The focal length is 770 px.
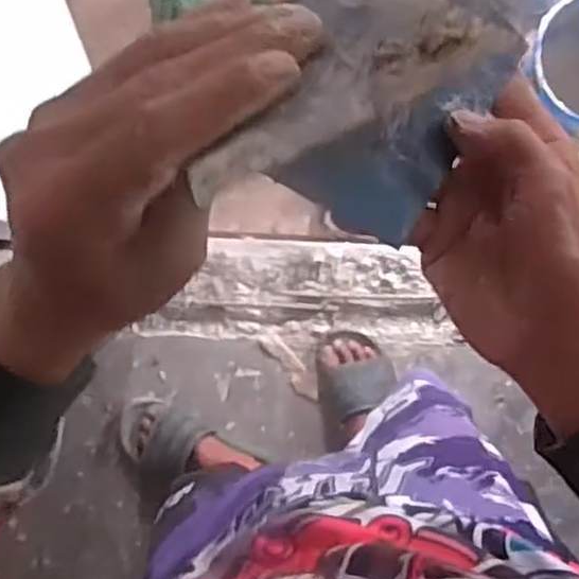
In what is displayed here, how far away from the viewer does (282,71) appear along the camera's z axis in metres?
0.237

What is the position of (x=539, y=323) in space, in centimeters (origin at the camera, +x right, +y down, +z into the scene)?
(10.6, 1.4, 31.8)

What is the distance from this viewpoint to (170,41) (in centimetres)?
26.5

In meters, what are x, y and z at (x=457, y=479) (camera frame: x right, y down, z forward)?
(0.134, 0.147, 0.609)

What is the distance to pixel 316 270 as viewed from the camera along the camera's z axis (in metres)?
1.354

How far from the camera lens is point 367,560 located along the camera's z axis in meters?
0.412

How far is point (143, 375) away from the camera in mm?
1365

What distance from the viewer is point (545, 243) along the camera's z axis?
30.0 cm

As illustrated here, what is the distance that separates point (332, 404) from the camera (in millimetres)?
1296

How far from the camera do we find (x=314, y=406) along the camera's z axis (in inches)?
53.57

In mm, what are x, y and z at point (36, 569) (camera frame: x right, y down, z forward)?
(-397, 446, 1387)

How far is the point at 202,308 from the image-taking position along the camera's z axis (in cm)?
136.6
